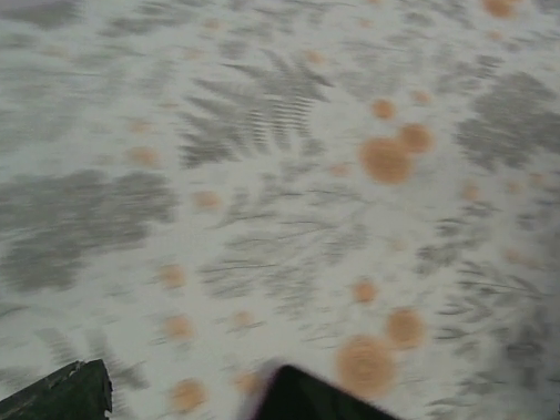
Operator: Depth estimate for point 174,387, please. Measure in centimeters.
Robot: 29.7
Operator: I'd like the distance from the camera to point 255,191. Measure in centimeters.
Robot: 36.9
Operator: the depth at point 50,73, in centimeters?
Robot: 38.9
